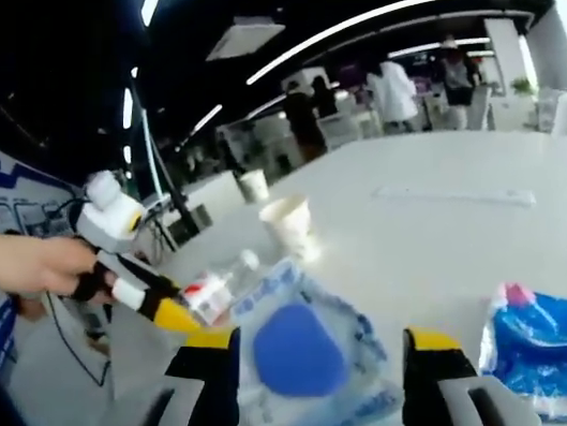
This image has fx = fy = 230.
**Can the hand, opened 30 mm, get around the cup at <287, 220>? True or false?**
false

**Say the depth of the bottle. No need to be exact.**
250 mm

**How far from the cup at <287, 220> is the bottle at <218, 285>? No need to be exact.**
117 mm

